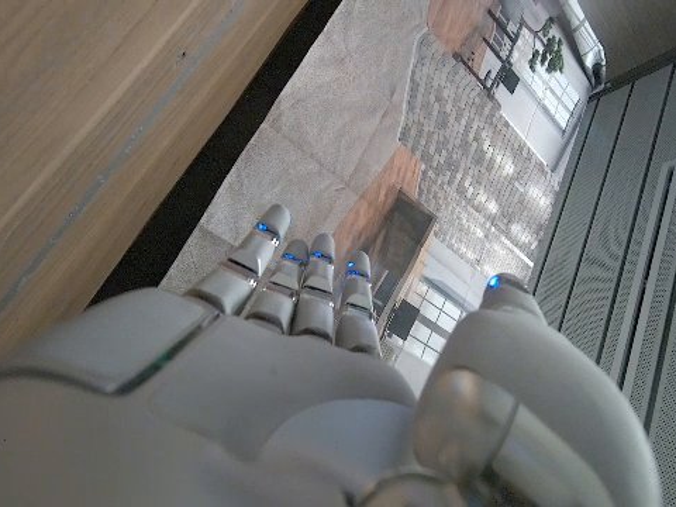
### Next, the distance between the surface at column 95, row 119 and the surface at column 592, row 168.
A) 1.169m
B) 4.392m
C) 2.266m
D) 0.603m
C) 2.266m

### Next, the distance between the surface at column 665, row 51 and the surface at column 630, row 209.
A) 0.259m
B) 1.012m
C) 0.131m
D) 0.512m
B) 1.012m

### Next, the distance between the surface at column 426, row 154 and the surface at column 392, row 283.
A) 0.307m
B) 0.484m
A) 0.307m

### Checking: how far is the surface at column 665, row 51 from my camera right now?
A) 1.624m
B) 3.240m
A) 1.624m

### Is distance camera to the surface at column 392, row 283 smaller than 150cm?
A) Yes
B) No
A) Yes

